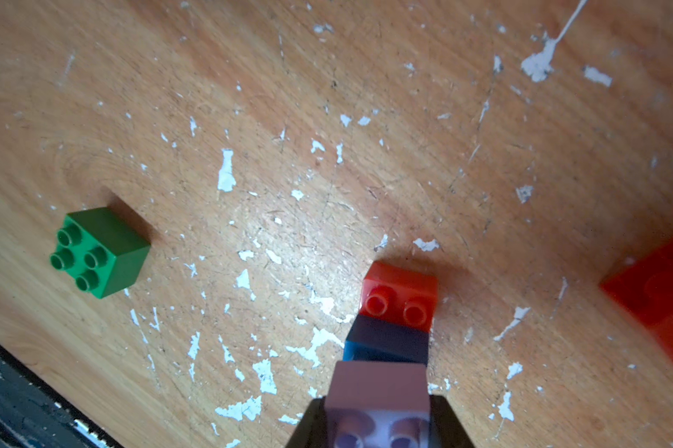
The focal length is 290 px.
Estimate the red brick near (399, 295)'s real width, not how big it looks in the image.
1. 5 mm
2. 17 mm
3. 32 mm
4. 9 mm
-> 3. 32 mm
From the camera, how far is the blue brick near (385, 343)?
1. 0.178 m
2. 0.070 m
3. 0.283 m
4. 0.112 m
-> 4. 0.112 m
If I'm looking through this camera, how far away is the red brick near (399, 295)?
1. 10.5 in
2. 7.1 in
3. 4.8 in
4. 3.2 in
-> 3. 4.8 in
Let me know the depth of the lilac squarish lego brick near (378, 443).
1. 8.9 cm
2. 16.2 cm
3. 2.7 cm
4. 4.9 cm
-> 1. 8.9 cm
